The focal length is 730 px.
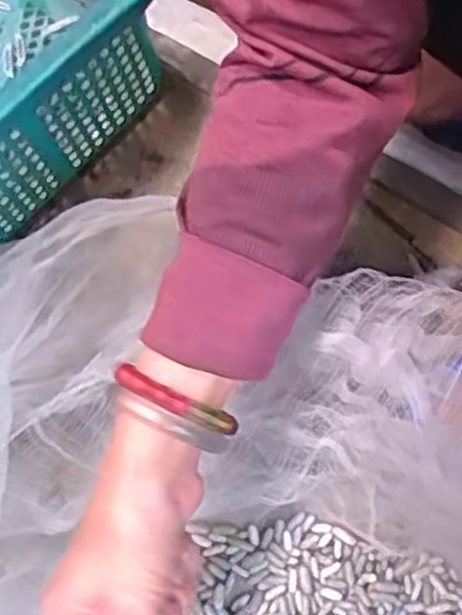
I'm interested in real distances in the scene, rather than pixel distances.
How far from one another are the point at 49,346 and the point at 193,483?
0.155m

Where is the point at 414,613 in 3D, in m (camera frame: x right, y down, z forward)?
(0.111, 0.186, 0.423)

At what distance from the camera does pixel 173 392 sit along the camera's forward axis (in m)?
0.338

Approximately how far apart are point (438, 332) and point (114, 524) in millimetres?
195

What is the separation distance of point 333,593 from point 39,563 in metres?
0.183

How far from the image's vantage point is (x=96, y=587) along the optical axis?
13.11 inches

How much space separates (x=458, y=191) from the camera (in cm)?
52.5

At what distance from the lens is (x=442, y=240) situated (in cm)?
50.3

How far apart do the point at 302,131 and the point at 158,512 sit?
0.185 m

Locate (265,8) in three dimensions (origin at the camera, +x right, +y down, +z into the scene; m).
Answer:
(0.016, -0.129, 0.323)

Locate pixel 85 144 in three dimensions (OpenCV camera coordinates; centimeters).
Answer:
(-10.2, -11.8, 55.6)

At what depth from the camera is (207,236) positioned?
0.345m

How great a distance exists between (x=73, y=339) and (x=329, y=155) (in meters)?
0.217

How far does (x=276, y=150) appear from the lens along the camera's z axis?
1.093 ft

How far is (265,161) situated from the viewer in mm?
334

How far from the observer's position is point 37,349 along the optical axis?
46.4cm

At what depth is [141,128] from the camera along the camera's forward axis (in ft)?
1.939
